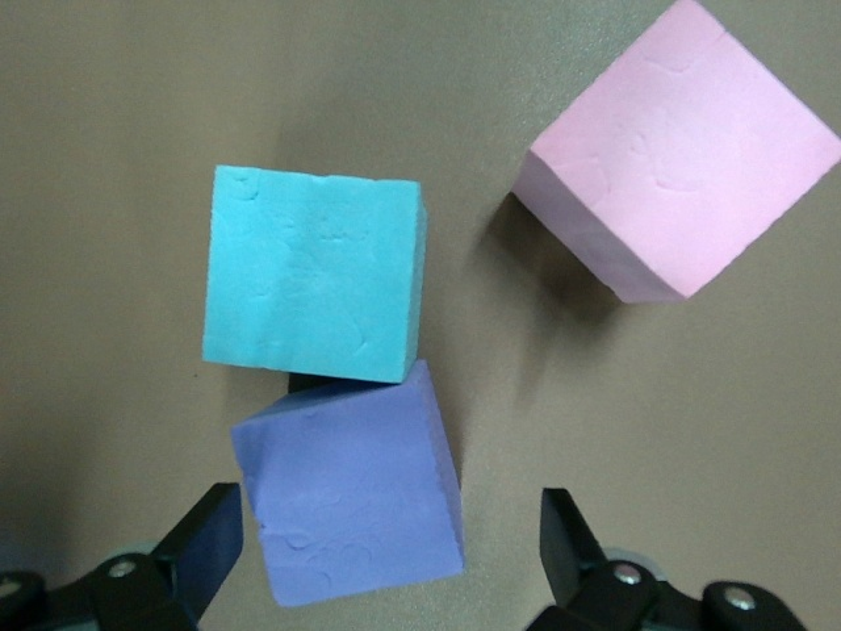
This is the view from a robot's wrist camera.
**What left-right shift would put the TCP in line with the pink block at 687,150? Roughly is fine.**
Right 3 in

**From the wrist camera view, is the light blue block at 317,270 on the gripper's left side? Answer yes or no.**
Yes

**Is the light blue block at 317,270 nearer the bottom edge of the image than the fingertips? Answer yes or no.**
No

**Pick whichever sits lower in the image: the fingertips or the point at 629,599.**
The point at 629,599

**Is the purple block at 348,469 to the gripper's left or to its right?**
Left

